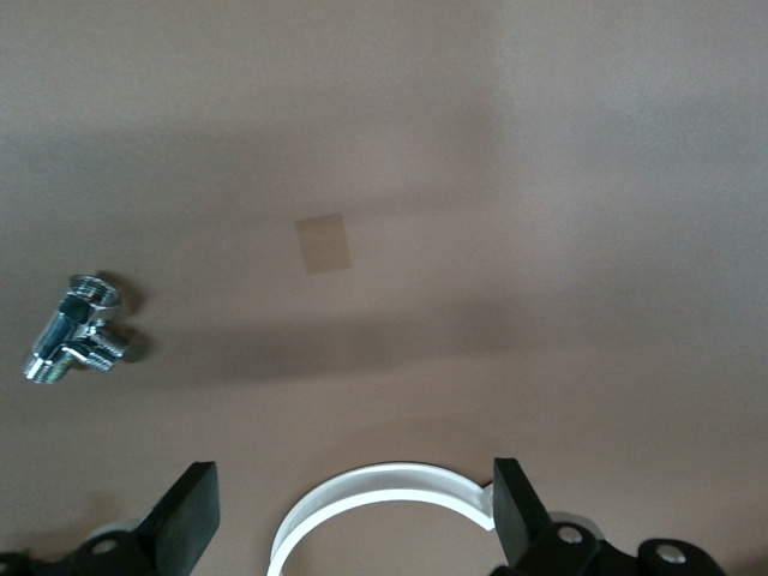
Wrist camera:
Q: At what distance from the camera does the chrome pipe fitting appear?
A: It's roughly 227 mm from the lens.
Q: For pointing straight at the chrome pipe fitting, is the needed shift up or down in the camera frame?
A: Go up.
Q: teleop check: sideways distance from claw to the chrome pipe fitting?
A: 144 mm left, more or less.
